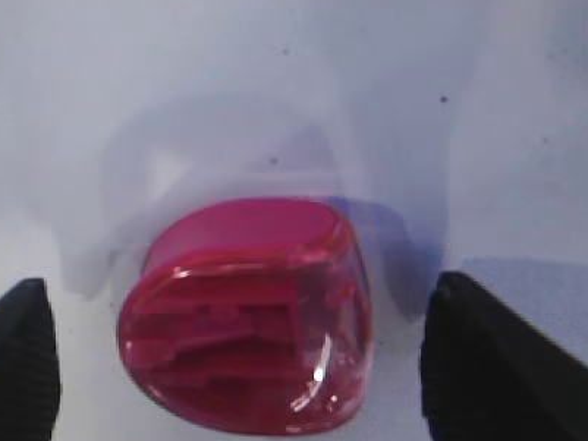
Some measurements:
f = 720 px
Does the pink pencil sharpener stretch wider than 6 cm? No
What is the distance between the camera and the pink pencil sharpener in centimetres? 11.3 cm
